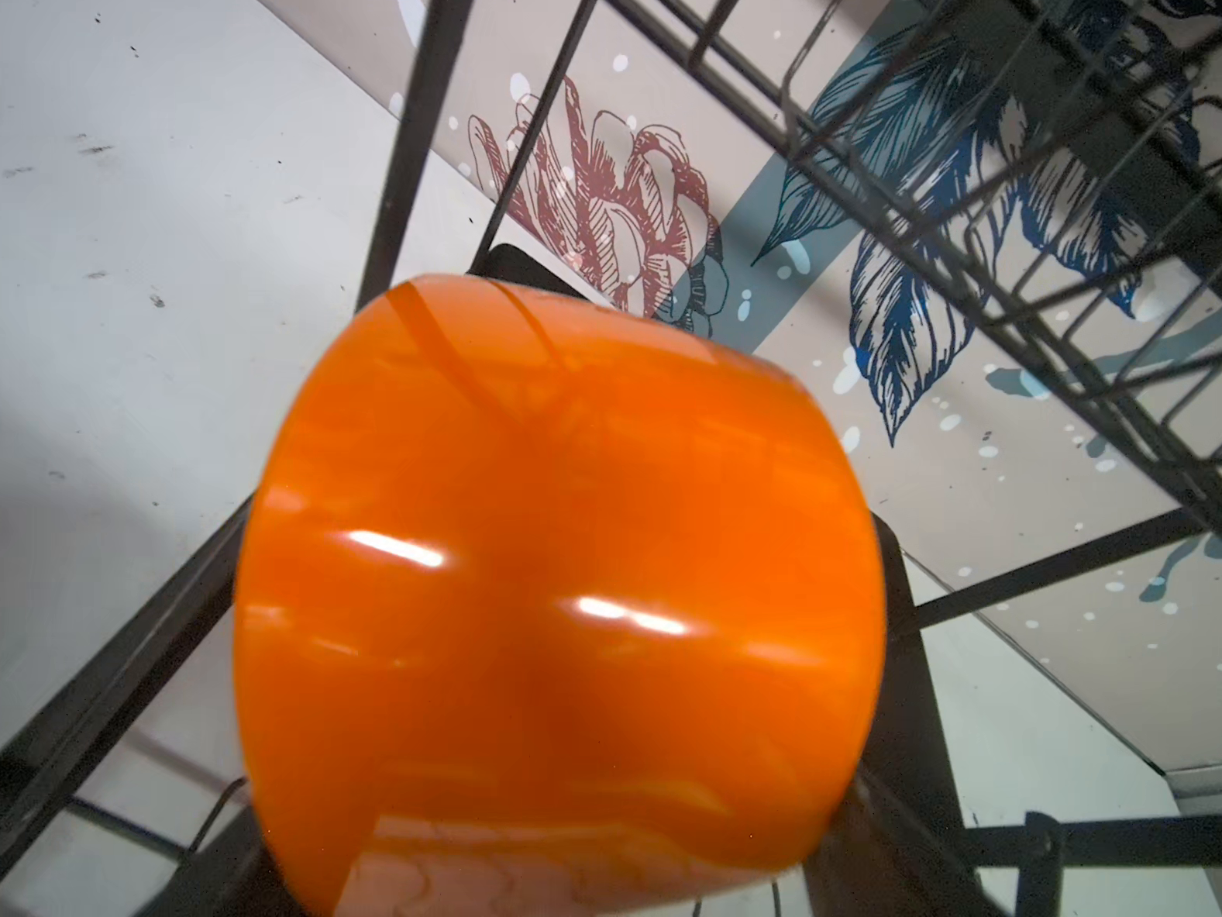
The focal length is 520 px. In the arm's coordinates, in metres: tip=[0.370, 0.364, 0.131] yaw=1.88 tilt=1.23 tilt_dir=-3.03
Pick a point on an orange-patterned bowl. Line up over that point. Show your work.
Orange-patterned bowl: pixel (672, 634)
Where the gripper would land: (563, 743)
Error right in the image ≈ -0.013 m (measured in the arm's xy plane; from this camera angle, the point appears right of the landing spot)
Error up in the image ≈ 0.000 m
Image right, in the arm's axes = (cos(yaw), sin(yaw)) = (cos(1.88), sin(1.88)) = (-0.304, 0.953)
Image up, in the arm's axes = (-sin(yaw), cos(yaw)) = (-0.953, -0.304)
Move = error right × image right + error up × image up = -0.013 × (-0.304, 0.953) + 0.000 × (-0.953, -0.304) = (0.004, -0.012) m
New position = tip + move = (0.370, 0.364) + (0.004, -0.012) = (0.374, 0.352) m
Distance to move = √(0.004² + (-0.012)²) = 0.013 m
Lined up already (within 0.02 m)? 0.013 < 0.02, so yes
